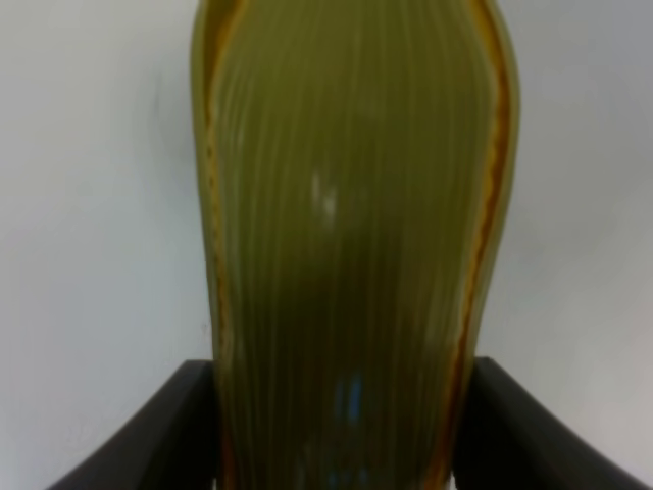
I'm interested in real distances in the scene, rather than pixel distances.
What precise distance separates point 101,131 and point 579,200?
0.438 feet

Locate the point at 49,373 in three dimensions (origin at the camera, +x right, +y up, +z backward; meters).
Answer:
(-0.080, -0.036, -0.179)

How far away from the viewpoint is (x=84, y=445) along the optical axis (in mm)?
179

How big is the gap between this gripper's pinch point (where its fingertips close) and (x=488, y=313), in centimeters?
6.7

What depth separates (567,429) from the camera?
92 millimetres

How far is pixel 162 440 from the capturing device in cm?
8.8

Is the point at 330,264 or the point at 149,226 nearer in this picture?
the point at 330,264

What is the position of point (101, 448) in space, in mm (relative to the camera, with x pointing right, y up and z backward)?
(-31, -28, -86)

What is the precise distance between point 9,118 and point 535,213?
5.87 inches

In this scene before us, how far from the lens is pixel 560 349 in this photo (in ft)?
0.560

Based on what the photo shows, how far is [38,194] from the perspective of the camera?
178 mm

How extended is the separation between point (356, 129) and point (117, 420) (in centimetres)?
13.2

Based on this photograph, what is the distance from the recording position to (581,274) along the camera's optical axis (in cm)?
17.0

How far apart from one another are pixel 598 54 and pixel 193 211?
0.389 ft

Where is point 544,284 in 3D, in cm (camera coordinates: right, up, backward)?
(5.9, -1.1, -17.1)

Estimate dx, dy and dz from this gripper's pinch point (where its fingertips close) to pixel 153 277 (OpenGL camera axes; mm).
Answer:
(-52, 21, -57)

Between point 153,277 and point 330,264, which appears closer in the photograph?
point 330,264

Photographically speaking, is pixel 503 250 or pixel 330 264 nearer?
pixel 330 264

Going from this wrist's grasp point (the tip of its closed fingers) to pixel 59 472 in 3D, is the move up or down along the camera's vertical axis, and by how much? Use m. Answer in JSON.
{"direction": "down", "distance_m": 0.035}

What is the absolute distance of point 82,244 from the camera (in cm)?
17.8

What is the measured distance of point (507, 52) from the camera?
165 millimetres

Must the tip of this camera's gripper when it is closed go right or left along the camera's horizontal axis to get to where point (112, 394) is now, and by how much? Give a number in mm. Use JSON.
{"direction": "left", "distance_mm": 64}

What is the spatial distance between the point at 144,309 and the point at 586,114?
0.133 metres

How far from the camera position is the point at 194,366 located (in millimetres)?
110
